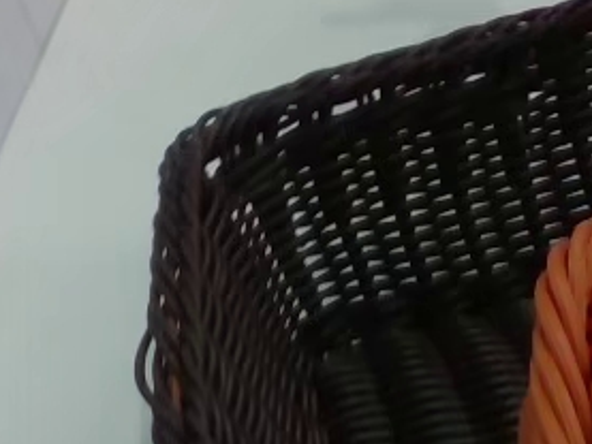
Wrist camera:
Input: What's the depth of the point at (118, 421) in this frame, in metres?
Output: around 0.524 metres
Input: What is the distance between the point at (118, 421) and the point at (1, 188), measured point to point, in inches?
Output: around 7.9 inches
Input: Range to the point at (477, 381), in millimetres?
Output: around 472 millimetres
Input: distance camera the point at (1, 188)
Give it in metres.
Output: around 0.679 metres
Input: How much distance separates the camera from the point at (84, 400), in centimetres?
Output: around 53.9 centimetres
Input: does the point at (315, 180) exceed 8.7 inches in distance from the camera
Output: yep
